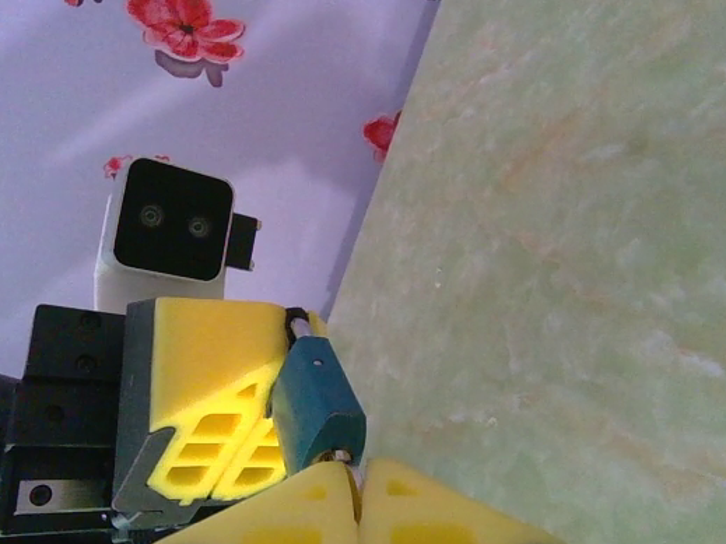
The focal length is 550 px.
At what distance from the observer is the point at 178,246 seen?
0.658 feet

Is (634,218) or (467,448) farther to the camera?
(467,448)

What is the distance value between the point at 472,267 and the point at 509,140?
88mm

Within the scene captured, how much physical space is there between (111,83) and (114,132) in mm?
48

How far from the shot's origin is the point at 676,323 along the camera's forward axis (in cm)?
22.0

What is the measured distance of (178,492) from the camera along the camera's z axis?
145 millimetres

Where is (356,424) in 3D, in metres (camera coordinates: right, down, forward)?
(-0.001, 0.027, 0.097)

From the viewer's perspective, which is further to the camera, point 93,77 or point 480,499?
point 93,77

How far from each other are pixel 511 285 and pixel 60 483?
24.7cm

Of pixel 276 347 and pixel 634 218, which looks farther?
pixel 634 218

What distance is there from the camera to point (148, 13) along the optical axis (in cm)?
54.1

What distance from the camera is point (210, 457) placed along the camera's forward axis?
0.139m

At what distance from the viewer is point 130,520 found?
153 millimetres

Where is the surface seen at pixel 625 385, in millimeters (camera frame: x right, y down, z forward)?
(111, 48, 233)

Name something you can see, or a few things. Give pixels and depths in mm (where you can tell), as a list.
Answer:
- teal padlock (321, 410): 98 mm
- key (342, 456)

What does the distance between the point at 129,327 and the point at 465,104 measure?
1.143 feet

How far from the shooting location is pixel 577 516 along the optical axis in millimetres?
236

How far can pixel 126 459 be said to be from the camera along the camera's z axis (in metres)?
0.136
